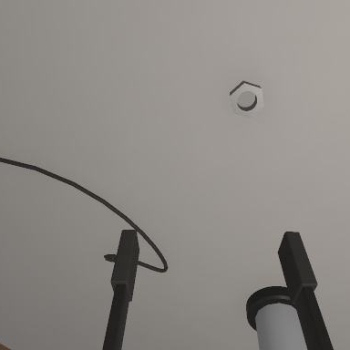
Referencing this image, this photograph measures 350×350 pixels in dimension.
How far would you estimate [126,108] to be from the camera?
335 millimetres

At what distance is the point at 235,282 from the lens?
430 mm

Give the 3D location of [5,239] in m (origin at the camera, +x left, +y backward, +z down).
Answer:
(0.260, -0.453, 0.098)

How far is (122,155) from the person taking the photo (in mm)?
363

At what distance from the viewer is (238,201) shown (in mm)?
370

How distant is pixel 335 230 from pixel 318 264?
2.33 inches

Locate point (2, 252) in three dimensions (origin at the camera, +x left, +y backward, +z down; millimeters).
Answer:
(271, -466, 121)

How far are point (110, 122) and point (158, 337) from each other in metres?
0.387

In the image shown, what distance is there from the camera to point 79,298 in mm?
492

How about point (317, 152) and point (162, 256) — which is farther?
point (162, 256)

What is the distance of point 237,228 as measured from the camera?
38.8cm

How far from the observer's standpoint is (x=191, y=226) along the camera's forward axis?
0.396 meters

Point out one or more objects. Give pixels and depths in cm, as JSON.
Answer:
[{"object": "nut", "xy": [254, 107], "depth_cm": 30.1}]

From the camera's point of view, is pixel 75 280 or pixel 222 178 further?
pixel 75 280

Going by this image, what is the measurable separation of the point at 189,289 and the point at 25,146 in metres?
0.309

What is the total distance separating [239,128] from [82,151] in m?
0.194

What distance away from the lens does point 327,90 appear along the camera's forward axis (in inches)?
11.70
